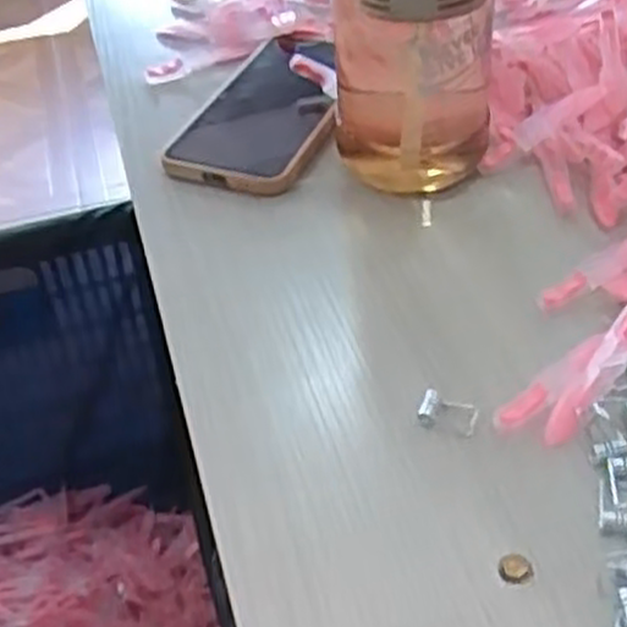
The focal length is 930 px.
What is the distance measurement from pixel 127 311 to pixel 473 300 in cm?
78.0

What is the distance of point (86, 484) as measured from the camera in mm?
1255

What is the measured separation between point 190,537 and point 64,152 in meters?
0.881

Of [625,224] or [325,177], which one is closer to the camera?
[625,224]

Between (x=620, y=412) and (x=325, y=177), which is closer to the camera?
(x=620, y=412)

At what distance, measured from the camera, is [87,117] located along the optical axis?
1.826 meters

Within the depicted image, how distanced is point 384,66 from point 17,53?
1.715 m

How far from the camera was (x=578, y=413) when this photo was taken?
36.3cm

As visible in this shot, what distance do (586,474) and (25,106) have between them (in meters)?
1.772

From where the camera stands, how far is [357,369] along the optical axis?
40.9 cm

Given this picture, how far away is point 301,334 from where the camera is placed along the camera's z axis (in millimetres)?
427

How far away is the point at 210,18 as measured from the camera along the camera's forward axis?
626 millimetres

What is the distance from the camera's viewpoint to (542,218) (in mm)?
463

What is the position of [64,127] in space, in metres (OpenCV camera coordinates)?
(-0.474, -0.356, 1.791)

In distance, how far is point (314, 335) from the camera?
42.7cm

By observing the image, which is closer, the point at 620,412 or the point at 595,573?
the point at 595,573

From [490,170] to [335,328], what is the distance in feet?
0.449

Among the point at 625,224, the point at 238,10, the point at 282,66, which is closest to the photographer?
the point at 625,224

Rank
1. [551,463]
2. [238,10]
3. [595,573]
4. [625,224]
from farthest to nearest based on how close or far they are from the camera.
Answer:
[238,10] → [625,224] → [551,463] → [595,573]

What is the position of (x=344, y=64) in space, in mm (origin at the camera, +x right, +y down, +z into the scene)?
(17, -140, 513)

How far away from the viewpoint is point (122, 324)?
3.820ft

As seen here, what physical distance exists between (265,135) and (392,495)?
0.258m

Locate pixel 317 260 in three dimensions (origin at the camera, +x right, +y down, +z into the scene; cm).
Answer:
(0.2, -2.6, 45.7)
